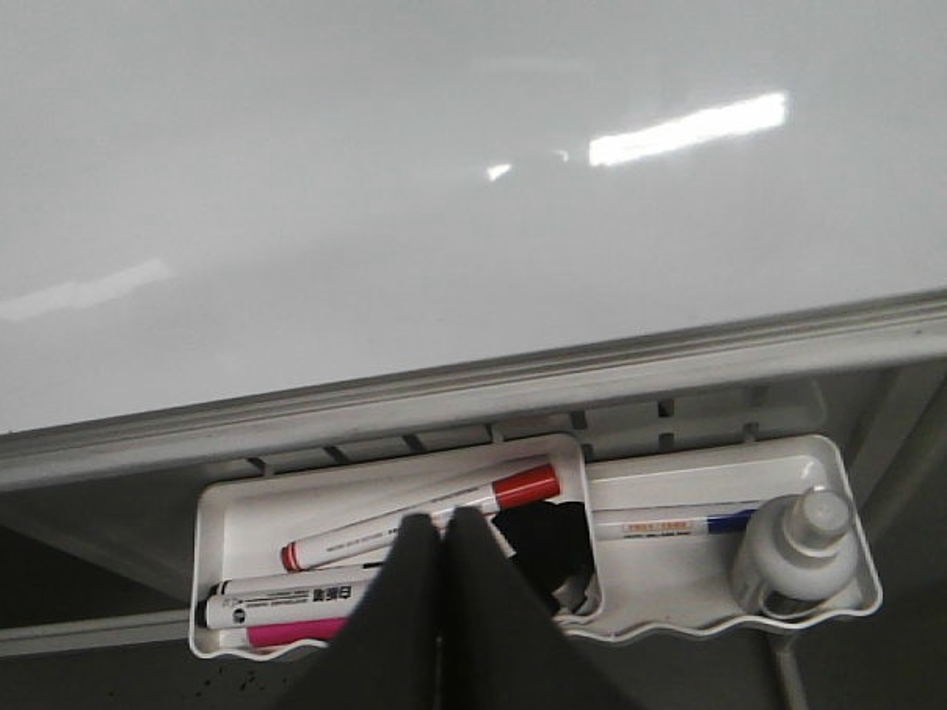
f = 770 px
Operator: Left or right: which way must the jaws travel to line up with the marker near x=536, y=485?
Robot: Right.
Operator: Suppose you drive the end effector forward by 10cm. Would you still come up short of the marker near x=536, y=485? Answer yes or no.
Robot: Yes.
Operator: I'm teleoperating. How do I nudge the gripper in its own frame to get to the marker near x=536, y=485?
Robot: 4.3cm to the right, 11.3cm down, 22.2cm forward.
